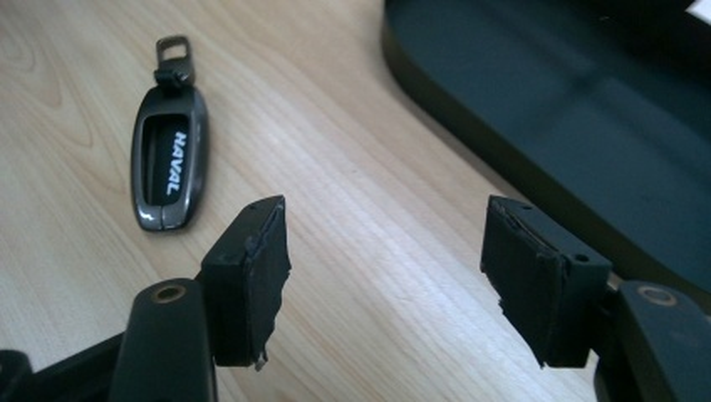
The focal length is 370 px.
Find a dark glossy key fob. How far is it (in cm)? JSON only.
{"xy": [168, 153], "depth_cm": 19.7}
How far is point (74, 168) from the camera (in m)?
0.21
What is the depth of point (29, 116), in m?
0.22
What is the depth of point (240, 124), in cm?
22.3
